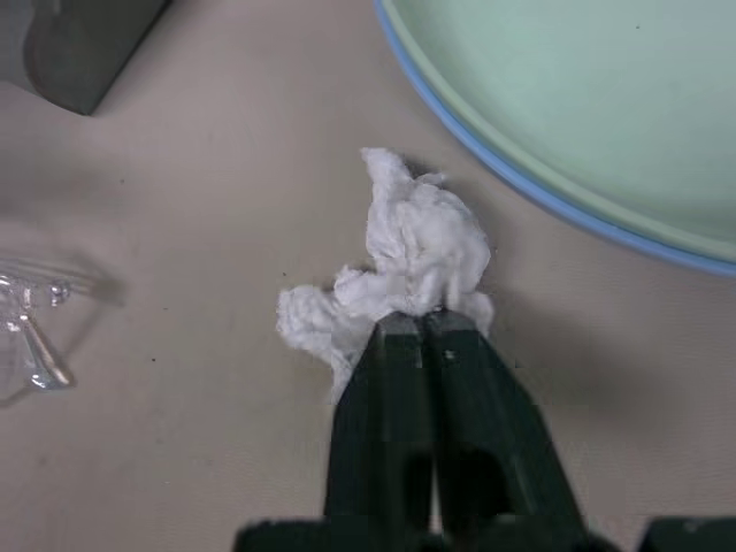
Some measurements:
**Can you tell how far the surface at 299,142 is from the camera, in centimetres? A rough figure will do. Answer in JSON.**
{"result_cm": 14}

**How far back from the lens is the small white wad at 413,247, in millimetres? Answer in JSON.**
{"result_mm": 102}

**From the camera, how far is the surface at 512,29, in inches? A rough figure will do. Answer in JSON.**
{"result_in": 5}

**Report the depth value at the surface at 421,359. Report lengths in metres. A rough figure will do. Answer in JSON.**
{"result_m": 0.07}

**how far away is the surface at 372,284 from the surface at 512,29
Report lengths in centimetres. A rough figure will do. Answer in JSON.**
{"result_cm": 8}

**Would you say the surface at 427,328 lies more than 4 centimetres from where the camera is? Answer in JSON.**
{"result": true}

